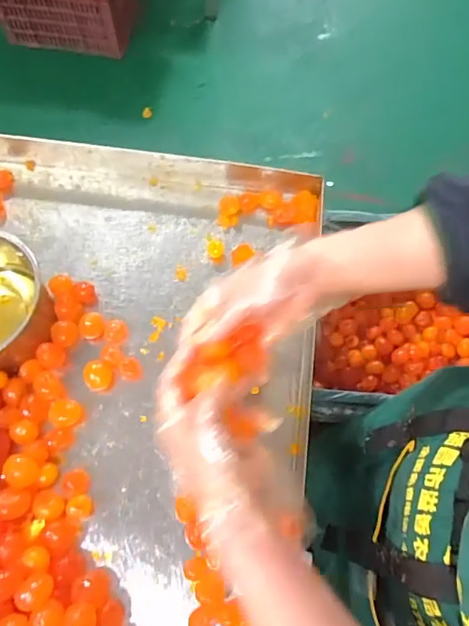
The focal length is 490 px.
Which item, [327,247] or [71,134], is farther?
[71,134]

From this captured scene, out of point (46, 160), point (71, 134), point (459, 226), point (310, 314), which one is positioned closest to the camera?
point (459, 226)

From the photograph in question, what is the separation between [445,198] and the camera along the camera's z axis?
1.317 ft

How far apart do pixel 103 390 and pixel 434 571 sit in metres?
0.371

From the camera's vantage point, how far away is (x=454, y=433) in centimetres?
39.2

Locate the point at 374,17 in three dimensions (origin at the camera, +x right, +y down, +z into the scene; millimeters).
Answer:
(580, -1202, 1985)

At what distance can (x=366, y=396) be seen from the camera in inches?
26.42

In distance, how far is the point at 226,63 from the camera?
1.948 meters

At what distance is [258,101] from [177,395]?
70.59 inches

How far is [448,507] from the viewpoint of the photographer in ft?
1.190

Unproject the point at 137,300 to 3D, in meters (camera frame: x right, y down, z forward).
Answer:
(-0.115, -0.015, 0.597)

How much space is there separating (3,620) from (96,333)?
28.2 centimetres

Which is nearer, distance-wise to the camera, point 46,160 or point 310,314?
point 310,314

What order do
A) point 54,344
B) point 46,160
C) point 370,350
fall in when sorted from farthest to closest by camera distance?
point 370,350 > point 46,160 > point 54,344

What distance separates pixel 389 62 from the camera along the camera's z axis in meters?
1.966

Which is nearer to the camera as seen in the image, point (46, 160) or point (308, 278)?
point (308, 278)

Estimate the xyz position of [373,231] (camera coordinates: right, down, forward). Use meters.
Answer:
(0.127, -0.073, 0.437)

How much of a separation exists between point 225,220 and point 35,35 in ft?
5.361

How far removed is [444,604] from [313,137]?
1.882 metres

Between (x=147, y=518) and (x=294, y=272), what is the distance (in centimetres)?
29.5

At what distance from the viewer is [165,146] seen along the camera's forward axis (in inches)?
74.79

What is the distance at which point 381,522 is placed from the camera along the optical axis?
452mm

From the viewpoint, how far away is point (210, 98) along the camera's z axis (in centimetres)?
193.1
